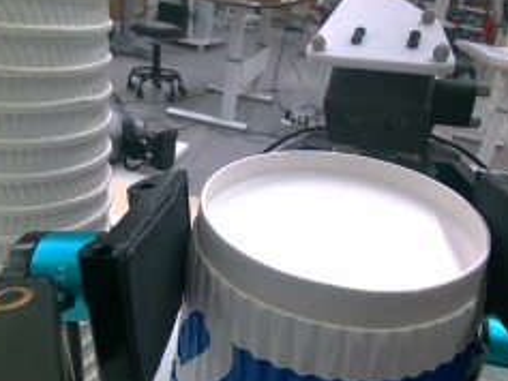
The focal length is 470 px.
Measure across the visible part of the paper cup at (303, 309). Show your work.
Actual size ≈ 5.3 cm
Opposite edges: (188, 296), (475, 330)
Size in pixels = √((475 − 188)² + (330 − 296)²) = 289 px
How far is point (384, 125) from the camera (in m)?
0.18
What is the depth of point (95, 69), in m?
0.19
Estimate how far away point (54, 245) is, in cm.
8.3
